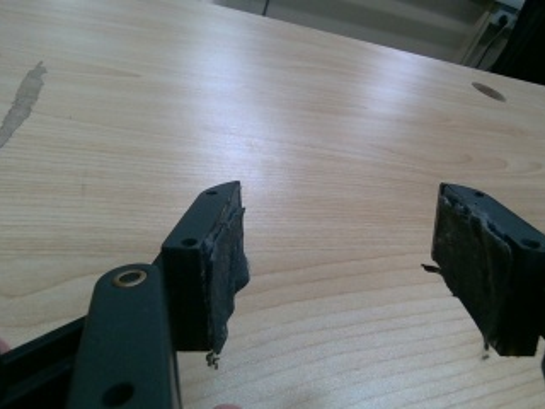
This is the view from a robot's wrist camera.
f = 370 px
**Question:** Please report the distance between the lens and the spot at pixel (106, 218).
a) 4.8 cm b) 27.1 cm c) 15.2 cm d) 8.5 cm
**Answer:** c

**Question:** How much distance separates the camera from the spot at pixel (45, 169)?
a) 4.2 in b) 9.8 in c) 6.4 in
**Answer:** c

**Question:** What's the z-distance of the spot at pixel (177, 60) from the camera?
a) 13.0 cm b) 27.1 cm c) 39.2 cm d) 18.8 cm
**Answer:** b

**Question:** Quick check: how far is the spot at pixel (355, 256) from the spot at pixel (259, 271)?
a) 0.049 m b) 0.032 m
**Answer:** a

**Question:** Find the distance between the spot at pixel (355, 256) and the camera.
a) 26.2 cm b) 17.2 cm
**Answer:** b

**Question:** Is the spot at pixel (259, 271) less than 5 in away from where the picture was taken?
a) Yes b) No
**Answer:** b

